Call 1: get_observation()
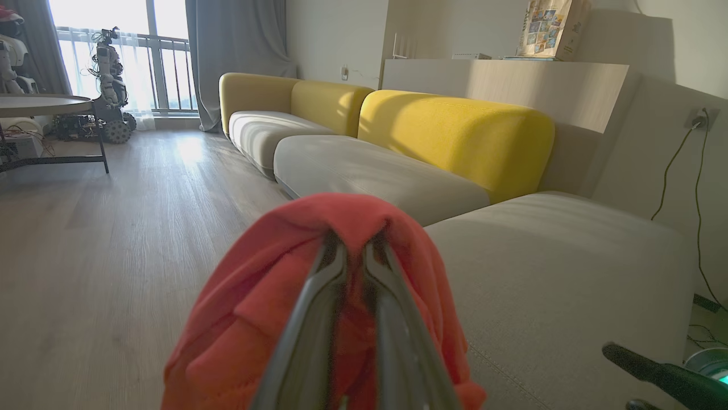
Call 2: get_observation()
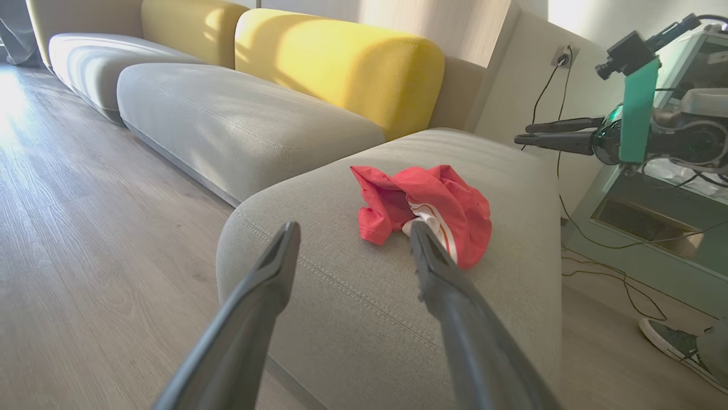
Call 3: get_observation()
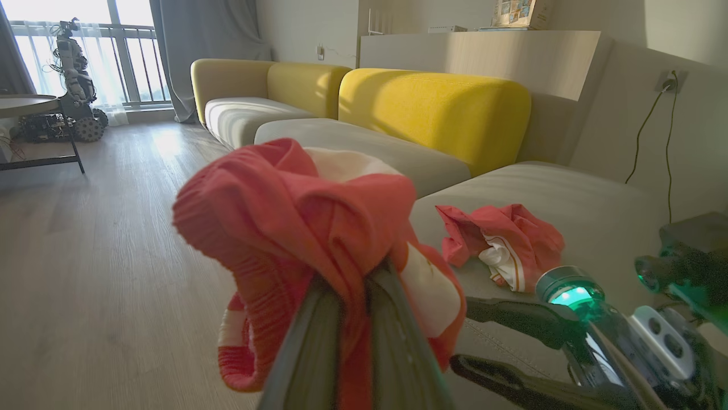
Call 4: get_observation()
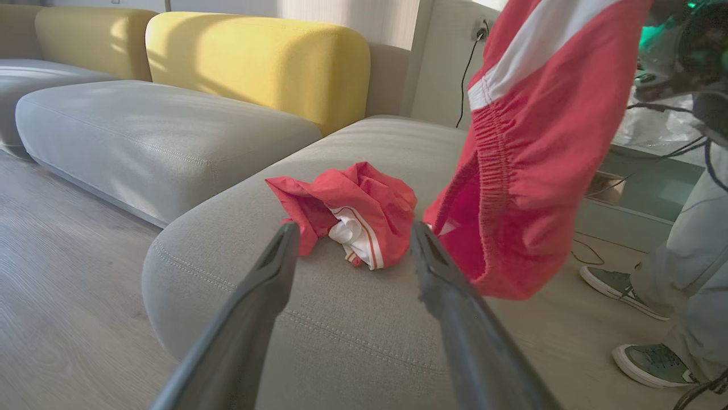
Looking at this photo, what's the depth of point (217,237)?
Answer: 42 cm.
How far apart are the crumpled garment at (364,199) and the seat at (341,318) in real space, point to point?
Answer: Roughly 15 cm.
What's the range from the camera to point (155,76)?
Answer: It's roughly 137 cm from the lens.
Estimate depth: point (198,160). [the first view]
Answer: Roughly 216 cm.
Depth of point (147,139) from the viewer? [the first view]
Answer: The camera is 258 cm from point (147,139).
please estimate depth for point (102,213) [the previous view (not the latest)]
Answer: It's about 127 cm away.
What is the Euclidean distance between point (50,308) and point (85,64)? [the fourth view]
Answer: Roughly 161 cm.
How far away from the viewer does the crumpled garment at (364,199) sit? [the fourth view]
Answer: Looks like 36 cm.
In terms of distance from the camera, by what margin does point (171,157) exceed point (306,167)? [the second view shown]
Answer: 27 cm behind.
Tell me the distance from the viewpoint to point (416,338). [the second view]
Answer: Close to 32 cm.
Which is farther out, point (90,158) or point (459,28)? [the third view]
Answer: I'd go with point (90,158).
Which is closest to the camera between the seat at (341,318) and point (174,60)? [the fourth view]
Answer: That's the seat at (341,318).
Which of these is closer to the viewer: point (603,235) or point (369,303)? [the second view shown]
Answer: Point (369,303) sits closer.
